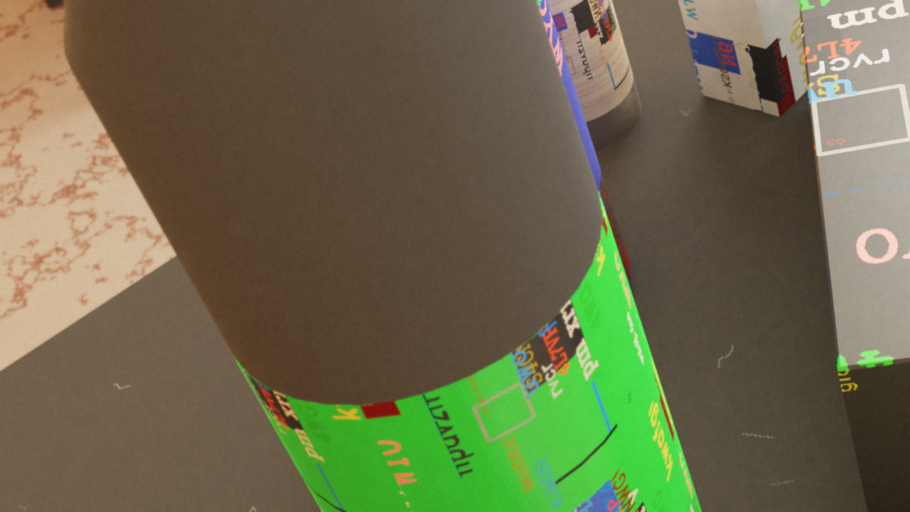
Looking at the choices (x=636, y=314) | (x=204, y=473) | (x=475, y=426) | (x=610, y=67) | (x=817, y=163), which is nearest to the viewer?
(x=475, y=426)

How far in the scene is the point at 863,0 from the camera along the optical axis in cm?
49.4

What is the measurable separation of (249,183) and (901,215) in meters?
0.214

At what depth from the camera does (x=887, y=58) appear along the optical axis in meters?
0.468

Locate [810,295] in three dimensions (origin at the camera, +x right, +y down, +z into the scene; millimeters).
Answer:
(119, 13, 510)

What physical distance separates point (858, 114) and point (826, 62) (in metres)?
0.030

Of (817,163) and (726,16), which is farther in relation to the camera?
(726,16)

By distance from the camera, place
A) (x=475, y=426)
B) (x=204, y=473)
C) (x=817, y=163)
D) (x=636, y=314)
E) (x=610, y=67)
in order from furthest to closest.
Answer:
(x=610, y=67) → (x=204, y=473) → (x=817, y=163) → (x=636, y=314) → (x=475, y=426)

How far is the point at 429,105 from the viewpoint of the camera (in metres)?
0.267

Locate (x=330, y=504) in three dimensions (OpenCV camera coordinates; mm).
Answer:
(-28, 56, 344)

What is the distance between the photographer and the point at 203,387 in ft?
1.871

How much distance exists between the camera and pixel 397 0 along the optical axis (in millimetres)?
257

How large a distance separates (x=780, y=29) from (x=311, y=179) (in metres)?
0.340

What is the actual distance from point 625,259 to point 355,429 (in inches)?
9.14

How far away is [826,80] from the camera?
1.539 ft

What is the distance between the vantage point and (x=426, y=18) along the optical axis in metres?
0.260

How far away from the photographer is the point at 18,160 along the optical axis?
84.49 inches

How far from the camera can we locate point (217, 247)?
0.939 feet

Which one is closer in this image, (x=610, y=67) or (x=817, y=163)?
(x=817, y=163)

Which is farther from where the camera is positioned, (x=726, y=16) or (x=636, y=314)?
(x=726, y=16)

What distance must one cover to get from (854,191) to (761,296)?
94 millimetres

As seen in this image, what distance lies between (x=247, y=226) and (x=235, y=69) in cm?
3.4

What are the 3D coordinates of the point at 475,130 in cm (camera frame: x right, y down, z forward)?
(0.4, -2.3, 27.6)
